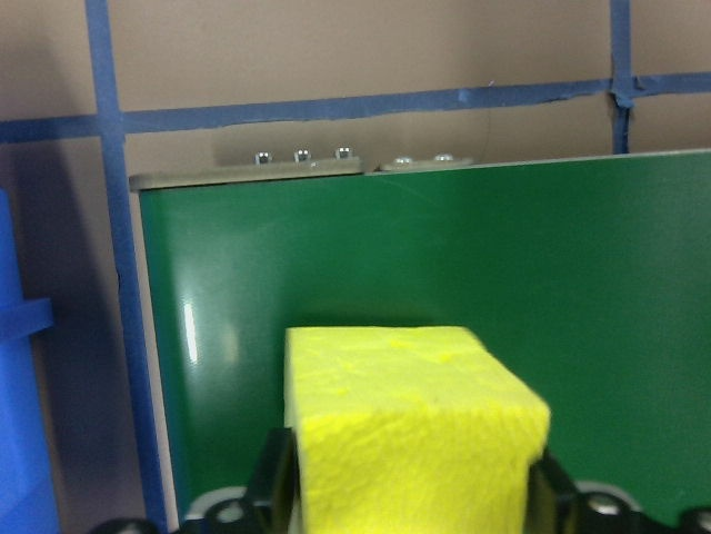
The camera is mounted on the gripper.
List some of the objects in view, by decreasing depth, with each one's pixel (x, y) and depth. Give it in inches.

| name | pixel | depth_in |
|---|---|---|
| blue plastic bin | [27, 498] | 8.8 |
| green board | [590, 280] | 7.2 |

